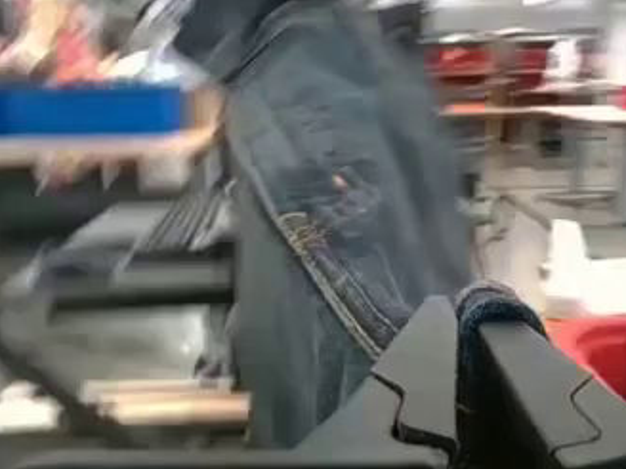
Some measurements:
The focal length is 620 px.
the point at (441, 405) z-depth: 6.7 cm.
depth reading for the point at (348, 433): 6.2 cm.
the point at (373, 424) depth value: 6.3 cm.
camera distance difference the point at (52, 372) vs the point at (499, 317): 55.2 cm.
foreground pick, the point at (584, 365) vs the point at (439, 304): The point at (439, 304).
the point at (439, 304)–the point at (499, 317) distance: 1.1 cm.
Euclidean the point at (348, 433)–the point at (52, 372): 64.8 cm.
